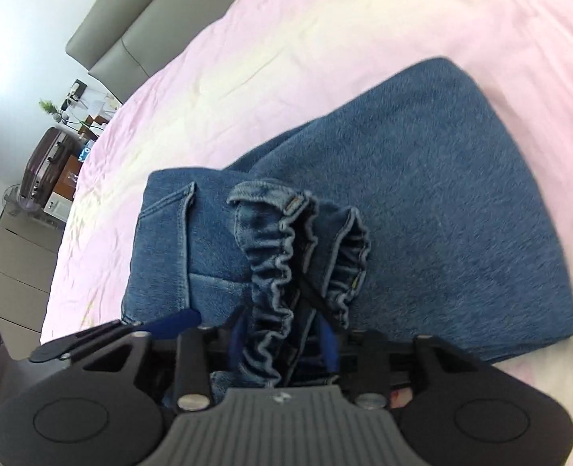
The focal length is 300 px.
From the camera's point of view, is pixel column 230, row 339 or pixel column 173, row 145 farther away?
Answer: pixel column 173, row 145
For my depth test, please say which of pixel column 34, row 221 and pixel column 395, row 262 is the farther object.
Answer: pixel column 34, row 221
What's the depth of pixel column 539, row 226 in this frame?
Answer: 115 mm
the depth at pixel column 278, row 192?
Answer: 140 mm
